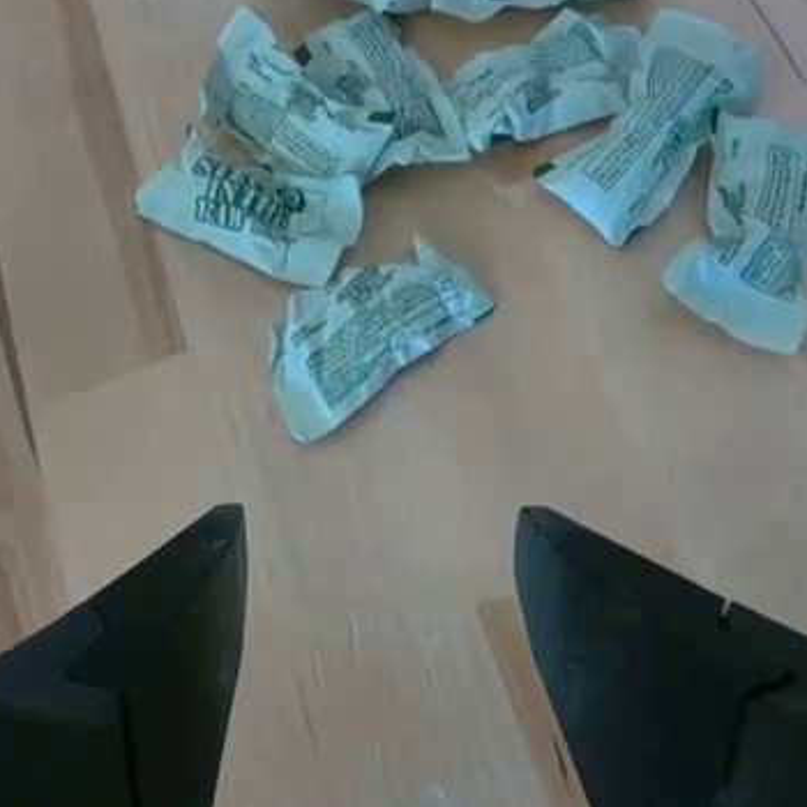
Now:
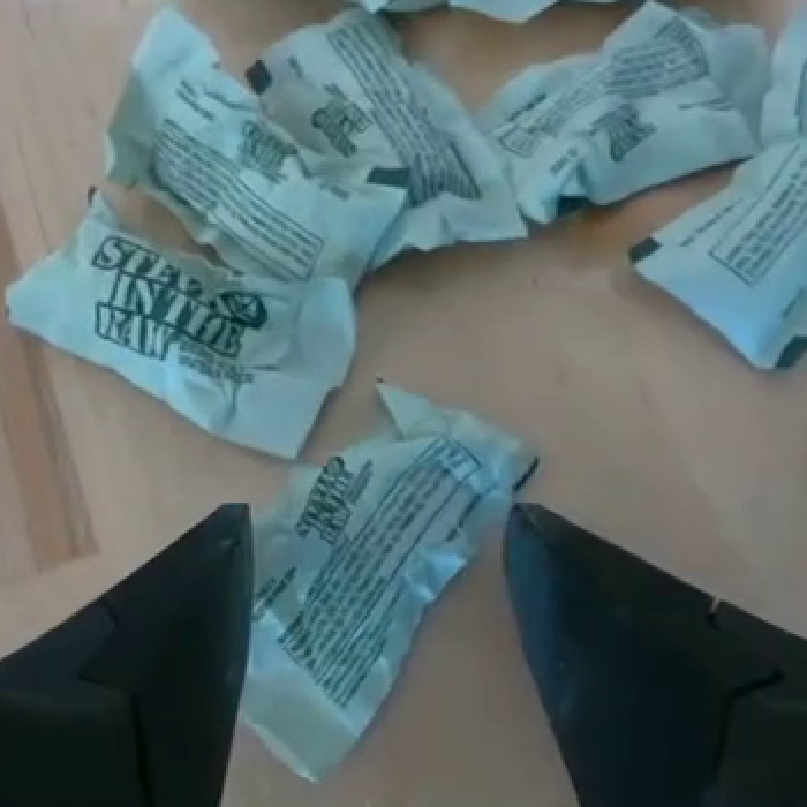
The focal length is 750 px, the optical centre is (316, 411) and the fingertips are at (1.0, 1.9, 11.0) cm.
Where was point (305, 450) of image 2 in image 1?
[330, 282]
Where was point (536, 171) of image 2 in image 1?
[478, 118]
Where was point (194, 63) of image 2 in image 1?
[259, 44]
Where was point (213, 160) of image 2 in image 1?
[270, 108]
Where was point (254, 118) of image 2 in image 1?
[298, 81]
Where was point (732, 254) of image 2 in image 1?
[595, 171]
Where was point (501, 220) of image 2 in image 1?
[455, 149]
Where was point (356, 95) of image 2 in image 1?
[365, 67]
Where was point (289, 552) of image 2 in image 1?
[325, 311]
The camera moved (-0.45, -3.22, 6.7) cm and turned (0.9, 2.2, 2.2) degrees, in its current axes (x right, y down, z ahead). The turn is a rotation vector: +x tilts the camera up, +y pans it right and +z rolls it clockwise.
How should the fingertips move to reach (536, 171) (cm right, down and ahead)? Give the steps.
In image 1: (478, 118)
Lens distortion: small
Without the rotation = (478, 118) rotated by (-0.9, -2.2, -2.2) degrees = (436, 128)
Shift in x = 436 - 536 = -100 px
Pixels from centre = 436 - 316 = 120 px
Depth = (focal length * move right - pixels from centre * move ahead) / shift = (750 * (-0.45) - 120 * 6.7) / (-100) = (-337.5 - 804) / (-100) = -1141.5 / (-100) = 11.4 cm
Right of the camera = (x - centre x) * depth / focal length = (536 - 316) * 11.4 / 750 = 3.3 cm
Down from the camera = (y - centre y) * depth / focal length = (171 - 411) * 11.4 / 750 = -3.6 cm
From the fingertips = (right, down, depth) - fingertips = (3.3, -3.6, 11.4) - (1.0, 1.9, 11.0) = (2.3, -5.5, 0.4) cm
Is that point where the fingertips would close? no
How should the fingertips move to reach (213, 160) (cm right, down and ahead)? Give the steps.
In image 1: (270, 108)
Lens distortion: small
Without the rotation = (270, 108) rotated by (-0.9, -2.2, -2.2) degrees = (230, 123)
Shift in y = 123 - 160 = -37 px
Pixels from centre = 123 - 411 = -288 px
Depth = (focal length * move down - pixels from centre * move ahead) / shift = (750 * (-3.22) - (-288) * 6.7) / (-37) = (-2415 - (-1929.6)) / (-37) = -485.4 / (-37) = 13.1 cm
Right of the camera = (x - centre x) * depth / focal length = (213 - 316) * 13.1 / 750 = -1.8 cm
Down from the camera = (y - centre y) * depth / focal length = (160 - 411) * 13.1 / 750 = -4.4 cm
From the fingertips = (right, down, depth) - fingertips = (-1.8, -4.4, 13.1) - (1.0, 1.9, 11.0) = (-2.8, -6.3, 2.1) cm
Is that point where the fingertips would close? no
